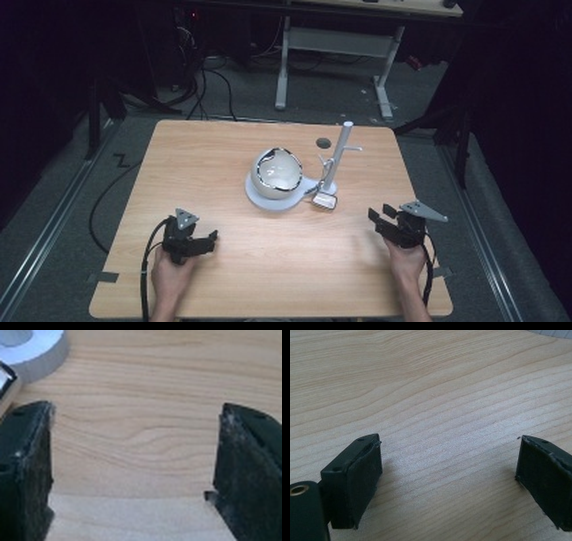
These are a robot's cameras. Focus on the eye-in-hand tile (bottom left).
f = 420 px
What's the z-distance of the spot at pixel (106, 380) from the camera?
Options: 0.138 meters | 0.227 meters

0.227 meters

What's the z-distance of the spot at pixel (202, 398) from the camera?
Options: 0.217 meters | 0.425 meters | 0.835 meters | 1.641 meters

0.217 meters

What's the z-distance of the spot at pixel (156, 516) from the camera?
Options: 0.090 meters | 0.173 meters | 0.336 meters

0.173 meters

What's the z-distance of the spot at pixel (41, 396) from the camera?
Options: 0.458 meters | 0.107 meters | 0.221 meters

0.221 meters

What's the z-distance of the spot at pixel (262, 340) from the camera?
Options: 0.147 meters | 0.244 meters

0.244 meters

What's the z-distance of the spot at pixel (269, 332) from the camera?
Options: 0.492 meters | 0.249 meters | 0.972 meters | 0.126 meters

0.249 meters

